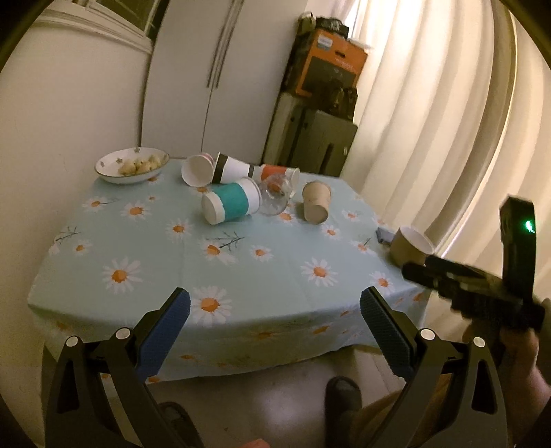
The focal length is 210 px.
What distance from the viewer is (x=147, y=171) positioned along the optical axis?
0.41 metres

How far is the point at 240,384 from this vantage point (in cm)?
48.8

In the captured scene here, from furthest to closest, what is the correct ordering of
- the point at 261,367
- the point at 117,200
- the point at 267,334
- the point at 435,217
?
1. the point at 435,217
2. the point at 261,367
3. the point at 117,200
4. the point at 267,334

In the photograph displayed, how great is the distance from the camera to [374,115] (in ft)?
3.60

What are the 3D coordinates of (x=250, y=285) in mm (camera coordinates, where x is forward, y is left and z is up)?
(287, 36, -75)

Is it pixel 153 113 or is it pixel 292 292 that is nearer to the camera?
pixel 292 292

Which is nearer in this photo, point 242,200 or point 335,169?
point 242,200

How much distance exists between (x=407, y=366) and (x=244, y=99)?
1.69 metres

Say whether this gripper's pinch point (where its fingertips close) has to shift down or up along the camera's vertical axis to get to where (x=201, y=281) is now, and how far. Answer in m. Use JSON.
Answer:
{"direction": "down", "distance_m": 0.033}

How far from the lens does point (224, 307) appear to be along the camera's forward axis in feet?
0.81

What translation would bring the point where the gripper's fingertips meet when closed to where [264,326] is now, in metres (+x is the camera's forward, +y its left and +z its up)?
(0.124, 0.015, -0.087)

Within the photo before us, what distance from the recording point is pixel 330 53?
1020mm

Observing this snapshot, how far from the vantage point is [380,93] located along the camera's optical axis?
101.5cm

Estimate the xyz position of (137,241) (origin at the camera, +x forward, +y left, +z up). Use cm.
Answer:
(28.5, 22.1, -1.6)

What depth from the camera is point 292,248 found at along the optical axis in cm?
37.6

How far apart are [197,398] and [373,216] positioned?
0.73 meters

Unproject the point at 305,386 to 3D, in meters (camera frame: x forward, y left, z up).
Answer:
(0.523, -0.090, -0.479)

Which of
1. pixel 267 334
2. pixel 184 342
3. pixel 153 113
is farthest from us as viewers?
pixel 153 113

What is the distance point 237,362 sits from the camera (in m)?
0.33

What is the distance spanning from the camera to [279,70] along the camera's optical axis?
4.174 ft

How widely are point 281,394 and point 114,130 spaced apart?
1446mm

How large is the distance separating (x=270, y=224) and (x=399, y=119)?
41.65 inches

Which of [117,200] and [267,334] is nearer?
[267,334]

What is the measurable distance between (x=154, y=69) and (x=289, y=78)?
100.5 cm

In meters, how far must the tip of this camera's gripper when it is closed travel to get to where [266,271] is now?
0.19

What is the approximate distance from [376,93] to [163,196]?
4.389 feet

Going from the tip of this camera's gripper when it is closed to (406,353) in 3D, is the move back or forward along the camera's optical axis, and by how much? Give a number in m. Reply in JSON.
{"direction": "back", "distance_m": 0.071}
